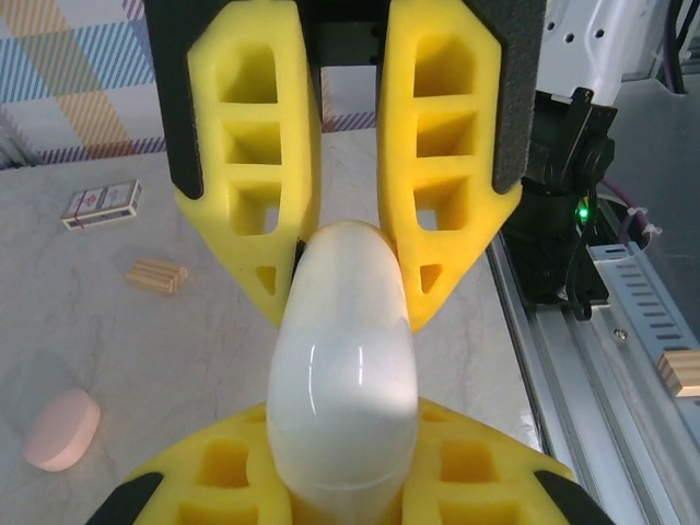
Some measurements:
<question>Give me the range from the camera to the case at x=342, y=361.</question>
<answer>5.7 cm.</answer>
<question>What's farther from the viewpoint: the spot at x=195, y=357 or the spot at x=273, y=166?</question>
<answer>The spot at x=195, y=357.</answer>
<question>Can you tell if the spot at x=342, y=118 is closer to the camera than the spot at x=529, y=465? Return a boolean.</question>
<answer>False</answer>
<question>Estimate the camera's range to the spot at x=347, y=211.</question>
<answer>49.7 cm.</answer>
